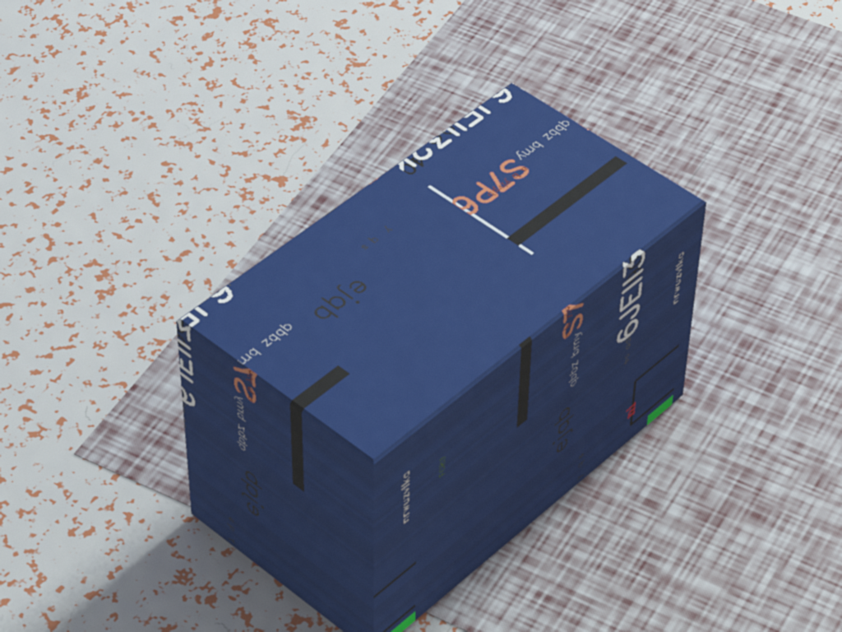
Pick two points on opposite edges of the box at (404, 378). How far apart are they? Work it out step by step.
Physical size ≈ 14.6 cm
Edge pixels: (218, 535), (653, 169)
Size in the image = √((653 - 218)² + (535 - 169)²) = 568 px
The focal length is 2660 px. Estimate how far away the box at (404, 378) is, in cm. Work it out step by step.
Depth = focal length · physical size / size in the image = 2660 · 14.6 / 568 = 68.4 cm
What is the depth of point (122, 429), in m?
0.713
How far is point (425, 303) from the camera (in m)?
0.644
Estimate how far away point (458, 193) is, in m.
0.671
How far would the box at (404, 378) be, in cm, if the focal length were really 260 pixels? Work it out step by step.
Depth = focal length · physical size / size in the image = 260 · 14.6 / 568 = 6.7 cm
